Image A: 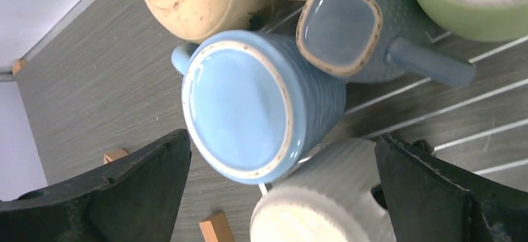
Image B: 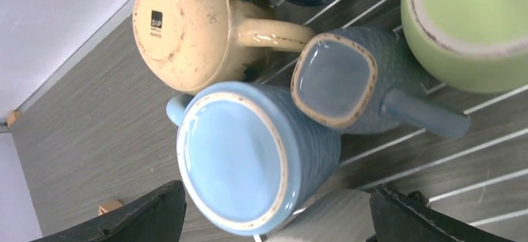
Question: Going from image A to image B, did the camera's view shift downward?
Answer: no

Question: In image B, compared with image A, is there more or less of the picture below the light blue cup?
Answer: less

